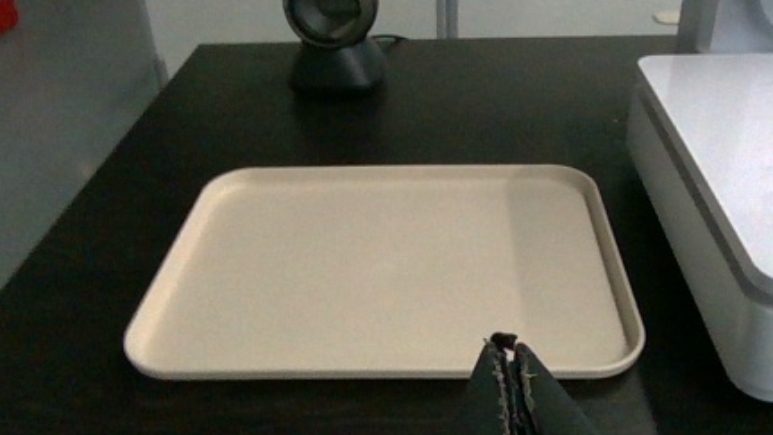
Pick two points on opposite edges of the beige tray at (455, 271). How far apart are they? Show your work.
Physical size ≈ 30.1 cm
Edge pixels: (157, 273), (623, 271)
Size in the image = √((623 − 157)² + (273 − 271)²) = 466 px
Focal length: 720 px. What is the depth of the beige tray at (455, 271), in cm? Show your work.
Depth = focal length × physical size / size in the image = 720 × 30.1 / 466 = 46.5 cm
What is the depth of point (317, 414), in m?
0.39
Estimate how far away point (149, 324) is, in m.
0.44
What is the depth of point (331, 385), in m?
0.40
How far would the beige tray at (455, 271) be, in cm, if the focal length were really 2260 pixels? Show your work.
Depth = focal length × physical size / size in the image = 2260 × 30.1 / 466 = 146.0 cm
